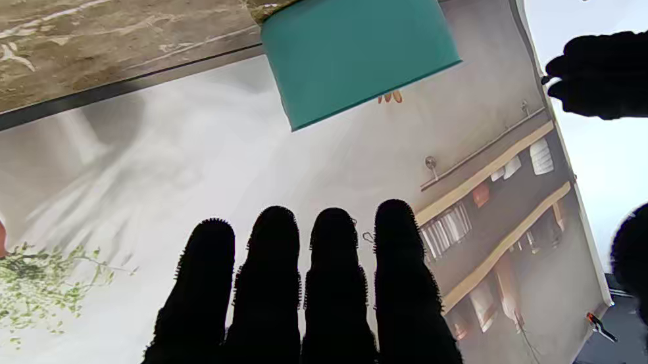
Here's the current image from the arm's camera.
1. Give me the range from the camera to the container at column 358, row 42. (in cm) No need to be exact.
Around 44cm.
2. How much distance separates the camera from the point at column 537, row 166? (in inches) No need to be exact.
Approximately 40in.
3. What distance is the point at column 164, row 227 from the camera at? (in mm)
About 583mm from the camera.
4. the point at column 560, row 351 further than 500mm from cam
yep
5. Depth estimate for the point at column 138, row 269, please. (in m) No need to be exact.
About 0.56m.
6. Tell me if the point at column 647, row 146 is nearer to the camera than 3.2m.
yep
